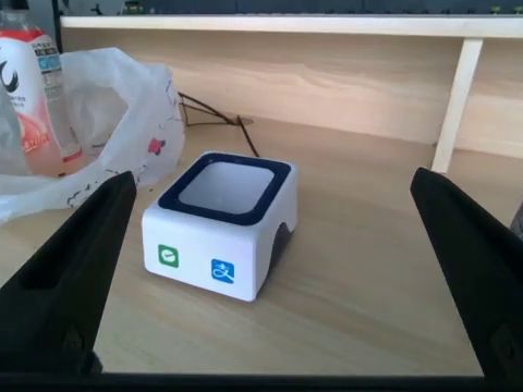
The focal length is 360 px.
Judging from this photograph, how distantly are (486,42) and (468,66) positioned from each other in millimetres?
72

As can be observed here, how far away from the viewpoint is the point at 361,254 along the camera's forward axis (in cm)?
32.3

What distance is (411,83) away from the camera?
0.526m

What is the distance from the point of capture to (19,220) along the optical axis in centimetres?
36.3

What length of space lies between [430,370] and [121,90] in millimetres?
503

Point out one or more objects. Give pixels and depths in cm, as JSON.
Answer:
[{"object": "scanner", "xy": [219, 222], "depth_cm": 25.9}]

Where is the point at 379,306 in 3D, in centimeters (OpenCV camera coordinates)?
(8.9, 8.3, 27.1)

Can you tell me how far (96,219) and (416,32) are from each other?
0.424 metres

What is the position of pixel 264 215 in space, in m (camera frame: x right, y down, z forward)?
(0.002, 0.014, 0.265)

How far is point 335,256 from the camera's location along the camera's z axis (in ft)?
1.054

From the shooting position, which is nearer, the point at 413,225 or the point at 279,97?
the point at 413,225

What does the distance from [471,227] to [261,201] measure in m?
0.195

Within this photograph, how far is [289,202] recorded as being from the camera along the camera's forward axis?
1.025 feet

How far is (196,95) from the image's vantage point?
0.723m

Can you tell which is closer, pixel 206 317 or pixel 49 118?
pixel 206 317

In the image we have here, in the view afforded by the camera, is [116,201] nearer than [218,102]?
Yes

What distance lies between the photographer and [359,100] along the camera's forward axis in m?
0.575

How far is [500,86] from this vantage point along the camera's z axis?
46.4 centimetres
